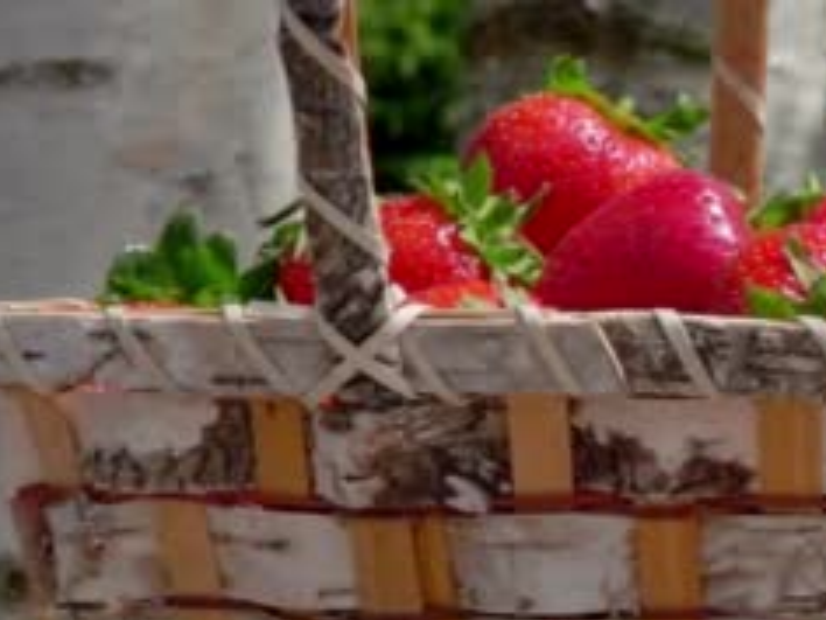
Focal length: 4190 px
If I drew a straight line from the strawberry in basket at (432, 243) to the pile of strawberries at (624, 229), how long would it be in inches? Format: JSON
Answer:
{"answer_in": 1.6}
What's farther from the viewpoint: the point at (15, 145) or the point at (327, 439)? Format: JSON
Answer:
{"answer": "point at (15, 145)"}
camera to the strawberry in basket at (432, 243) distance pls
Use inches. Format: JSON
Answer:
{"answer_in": 25.7}
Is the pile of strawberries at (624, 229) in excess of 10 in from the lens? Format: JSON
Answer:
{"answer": true}
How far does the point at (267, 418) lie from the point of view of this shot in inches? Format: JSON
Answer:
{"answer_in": 24.8}
